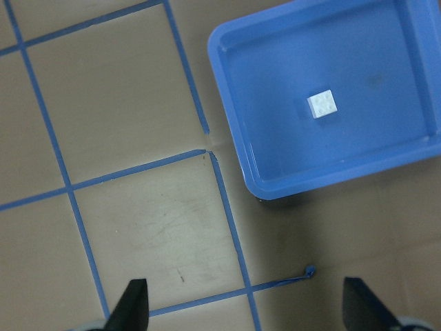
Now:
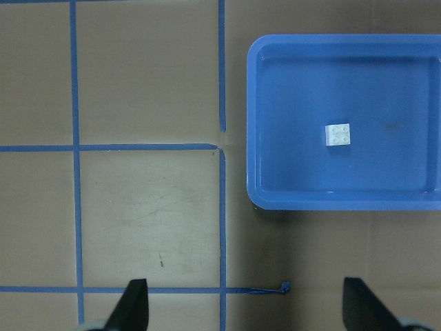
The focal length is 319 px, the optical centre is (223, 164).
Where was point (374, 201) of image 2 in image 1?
[376, 161]
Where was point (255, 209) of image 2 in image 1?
[260, 201]
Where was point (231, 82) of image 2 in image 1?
[200, 82]
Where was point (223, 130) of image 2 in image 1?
[207, 132]
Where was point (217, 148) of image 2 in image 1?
[206, 151]
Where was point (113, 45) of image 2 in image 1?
[76, 78]
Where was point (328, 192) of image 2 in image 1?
[328, 165]
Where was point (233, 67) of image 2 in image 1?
[198, 66]
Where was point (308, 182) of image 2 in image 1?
[305, 160]
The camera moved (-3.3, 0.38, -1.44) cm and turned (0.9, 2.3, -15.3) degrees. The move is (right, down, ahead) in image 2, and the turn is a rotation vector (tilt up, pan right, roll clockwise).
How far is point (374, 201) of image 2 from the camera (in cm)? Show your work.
In image 1: (376, 161)
Lens distortion: small
Without the rotation = (376, 161) rotated by (-0.9, -2.3, 15.3) degrees = (356, 204)
Shift in x = 356 − 374 = -18 px
Pixels from centre = 356 − 223 = 133 px
Depth = (focal length × move right − pixels from centre × move ahead) ÷ shift = (319 × (-3.3) − 133 × (-1.44)) ÷ (-18) = (-1052.7 − (-191.52)) ÷ (-18) = -861.18 ÷ (-18) = 47.8 cm
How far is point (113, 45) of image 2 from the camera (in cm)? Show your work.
In image 1: (76, 78)
Lens distortion: small
Without the rotation = (76, 78) rotated by (-0.9, -2.3, 15.3) degrees = (89, 44)
Shift in x = 89 − 113 = -24 px
Pixels from centre = 89 − 223 = -134 px
Depth = (focal length × move right − pixels from centre × move ahead) ÷ shift = (319 × (-3.3) − (-134) × (-1.44)) ÷ (-24) = (-1052.7 − 192.96) ÷ (-24) = -1245.66 ÷ (-24) = 51.9 cm
